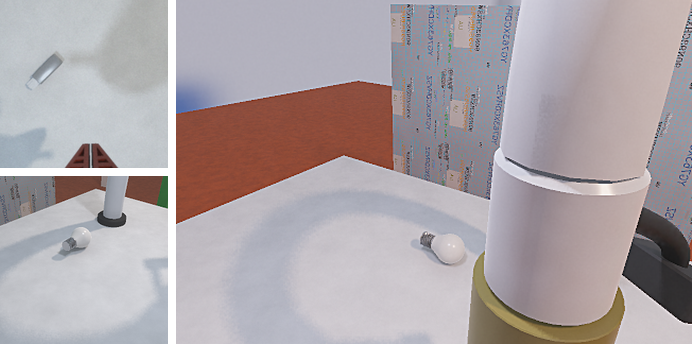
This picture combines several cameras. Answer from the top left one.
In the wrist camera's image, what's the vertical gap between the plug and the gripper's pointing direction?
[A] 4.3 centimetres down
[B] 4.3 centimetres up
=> [B]
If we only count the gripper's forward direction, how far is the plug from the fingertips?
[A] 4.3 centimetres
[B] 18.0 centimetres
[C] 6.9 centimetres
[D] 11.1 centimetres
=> [D]
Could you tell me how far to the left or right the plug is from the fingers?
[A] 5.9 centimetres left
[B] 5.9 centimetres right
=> [A]
